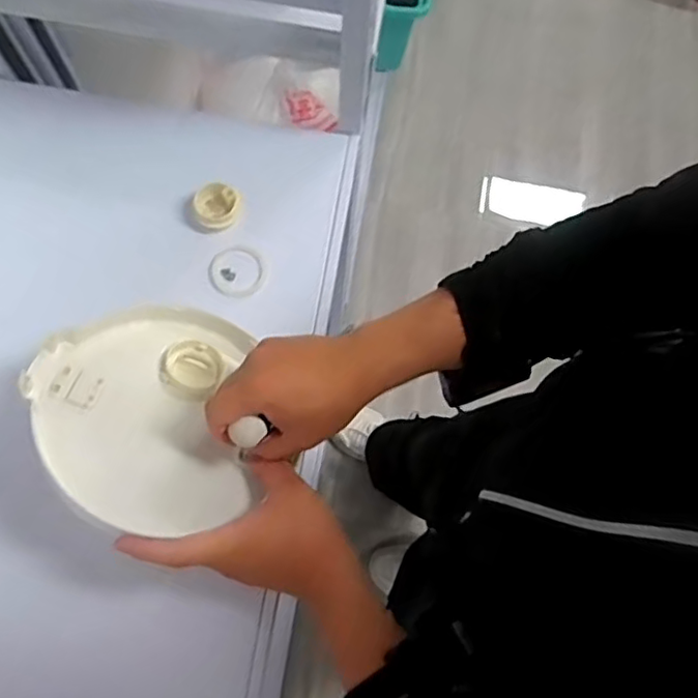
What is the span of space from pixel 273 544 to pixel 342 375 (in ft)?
0.431

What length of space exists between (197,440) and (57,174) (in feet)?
1.222

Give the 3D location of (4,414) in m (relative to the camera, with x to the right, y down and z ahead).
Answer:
(-0.325, 0.062, 0.612)

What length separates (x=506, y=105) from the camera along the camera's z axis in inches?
84.01

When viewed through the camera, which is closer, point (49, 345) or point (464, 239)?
point (49, 345)

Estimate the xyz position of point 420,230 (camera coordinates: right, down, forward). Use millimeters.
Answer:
(178, -293, 1599)

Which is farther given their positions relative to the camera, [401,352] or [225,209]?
[225,209]

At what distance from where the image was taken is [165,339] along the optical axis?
58.5 centimetres

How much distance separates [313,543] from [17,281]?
48.6 cm

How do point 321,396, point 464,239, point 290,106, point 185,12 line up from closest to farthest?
point 321,396 < point 185,12 < point 290,106 < point 464,239

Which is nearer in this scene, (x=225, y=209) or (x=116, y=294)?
(x=225, y=209)

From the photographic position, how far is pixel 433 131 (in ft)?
6.053

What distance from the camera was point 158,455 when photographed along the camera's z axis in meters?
0.511

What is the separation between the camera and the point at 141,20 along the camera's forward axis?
616 mm

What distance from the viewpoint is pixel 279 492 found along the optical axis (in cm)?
48.6

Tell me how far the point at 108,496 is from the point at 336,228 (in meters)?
0.412

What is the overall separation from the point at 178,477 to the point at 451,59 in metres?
1.968

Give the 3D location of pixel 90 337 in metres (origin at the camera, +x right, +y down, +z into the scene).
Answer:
(-0.220, -0.010, 0.552)

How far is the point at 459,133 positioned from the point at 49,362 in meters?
1.610

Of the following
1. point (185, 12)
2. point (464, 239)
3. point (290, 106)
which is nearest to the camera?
point (185, 12)

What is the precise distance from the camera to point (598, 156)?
1.685 meters

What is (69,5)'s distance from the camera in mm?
612

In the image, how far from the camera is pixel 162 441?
521 mm
